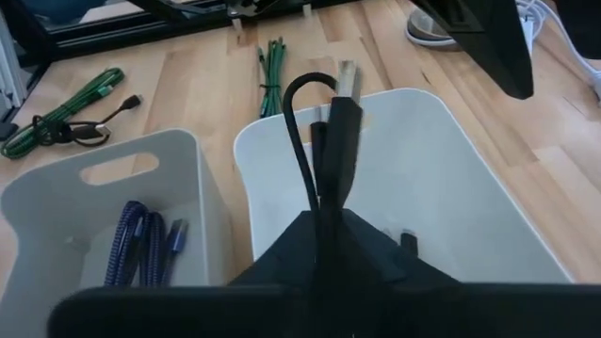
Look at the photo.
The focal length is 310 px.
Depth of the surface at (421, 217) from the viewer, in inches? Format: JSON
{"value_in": 9.1}
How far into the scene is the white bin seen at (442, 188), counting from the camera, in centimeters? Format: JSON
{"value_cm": 21.4}
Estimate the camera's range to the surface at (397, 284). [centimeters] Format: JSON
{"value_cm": 5.9}
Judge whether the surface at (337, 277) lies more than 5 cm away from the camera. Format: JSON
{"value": true}
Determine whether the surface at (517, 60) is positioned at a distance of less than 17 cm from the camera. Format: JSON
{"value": true}
